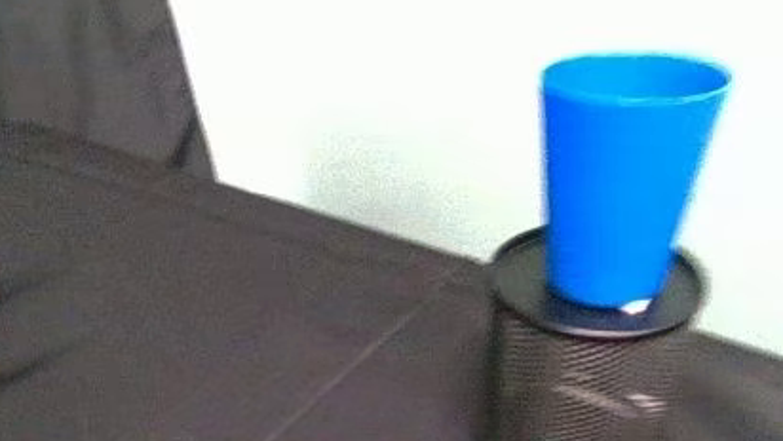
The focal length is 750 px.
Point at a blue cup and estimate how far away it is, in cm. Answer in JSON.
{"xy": [628, 116], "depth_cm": 23.8}
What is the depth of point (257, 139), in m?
1.029
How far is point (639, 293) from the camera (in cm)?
28.4
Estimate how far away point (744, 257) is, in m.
0.654
